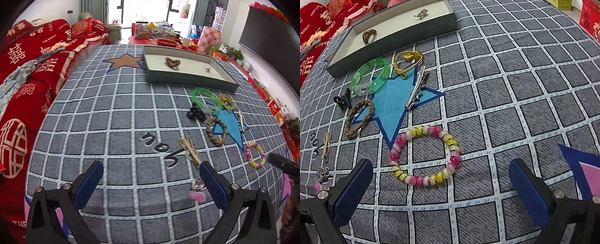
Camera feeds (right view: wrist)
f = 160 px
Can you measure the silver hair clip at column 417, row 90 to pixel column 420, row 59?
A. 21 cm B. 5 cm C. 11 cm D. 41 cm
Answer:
B.
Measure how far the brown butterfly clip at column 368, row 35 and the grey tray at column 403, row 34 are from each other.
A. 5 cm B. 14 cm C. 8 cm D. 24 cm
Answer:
B.
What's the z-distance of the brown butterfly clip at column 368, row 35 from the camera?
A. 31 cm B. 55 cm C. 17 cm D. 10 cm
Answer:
A.
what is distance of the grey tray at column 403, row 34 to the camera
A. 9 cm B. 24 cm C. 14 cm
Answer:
B.
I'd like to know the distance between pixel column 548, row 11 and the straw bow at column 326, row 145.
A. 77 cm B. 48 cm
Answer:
B.
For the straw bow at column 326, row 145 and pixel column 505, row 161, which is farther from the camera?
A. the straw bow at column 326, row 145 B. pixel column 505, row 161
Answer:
A.
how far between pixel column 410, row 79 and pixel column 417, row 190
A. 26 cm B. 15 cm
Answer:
B.
